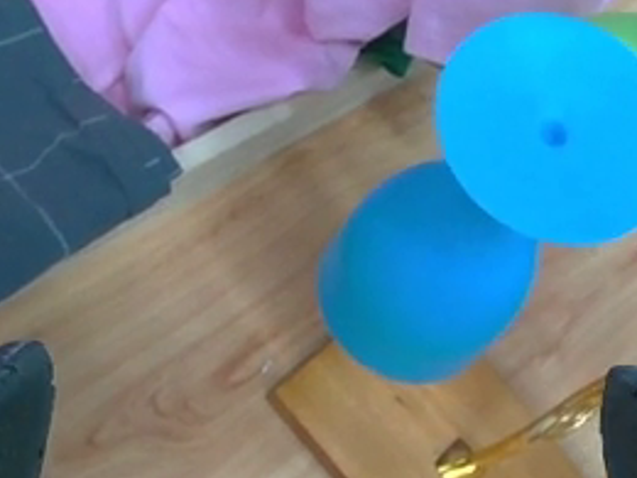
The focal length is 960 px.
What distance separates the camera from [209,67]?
22.73 inches

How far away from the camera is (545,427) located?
1.602ft

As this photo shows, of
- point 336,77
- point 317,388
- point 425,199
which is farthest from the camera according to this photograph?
point 336,77

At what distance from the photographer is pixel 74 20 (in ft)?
1.992

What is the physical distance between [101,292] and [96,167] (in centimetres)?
9.2

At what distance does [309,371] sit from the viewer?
562mm

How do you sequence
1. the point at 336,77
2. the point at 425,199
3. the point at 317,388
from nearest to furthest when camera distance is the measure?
the point at 425,199 → the point at 317,388 → the point at 336,77

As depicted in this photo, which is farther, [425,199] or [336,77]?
[336,77]

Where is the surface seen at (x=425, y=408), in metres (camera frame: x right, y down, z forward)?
(0.064, 0.102, 0.574)

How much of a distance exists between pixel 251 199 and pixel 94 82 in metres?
0.121

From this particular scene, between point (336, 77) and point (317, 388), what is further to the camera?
point (336, 77)

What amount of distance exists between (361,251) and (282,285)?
0.228 m

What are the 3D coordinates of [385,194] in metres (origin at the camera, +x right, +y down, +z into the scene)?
(0.026, -0.017, 0.372)

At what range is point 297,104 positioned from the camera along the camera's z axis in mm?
590

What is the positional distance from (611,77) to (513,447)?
274 millimetres

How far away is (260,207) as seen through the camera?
617 millimetres

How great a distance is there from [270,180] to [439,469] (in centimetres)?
21.2

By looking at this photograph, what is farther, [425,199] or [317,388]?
[317,388]

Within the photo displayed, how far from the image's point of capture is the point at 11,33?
0.553 m

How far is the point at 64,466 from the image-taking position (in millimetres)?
516

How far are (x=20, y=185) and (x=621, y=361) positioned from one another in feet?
1.357

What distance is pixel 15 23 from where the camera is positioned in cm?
55.6

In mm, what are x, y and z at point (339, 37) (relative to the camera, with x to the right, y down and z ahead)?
(12, -120, 574)
